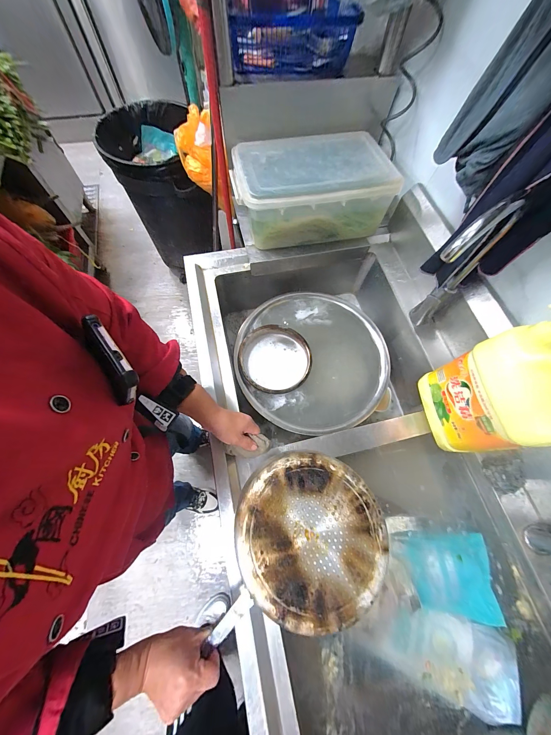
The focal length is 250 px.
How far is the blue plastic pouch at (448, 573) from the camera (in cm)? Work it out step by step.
Endpoints: (397, 536), (505, 626)
True size ≈ 31.6 cm
Size in pixels = √((505 - 397)² + (626 - 536)²) = 141 px
Depth = focal length · true size / size in pixels = 250 · 31.6 / 141 = 56.0 cm
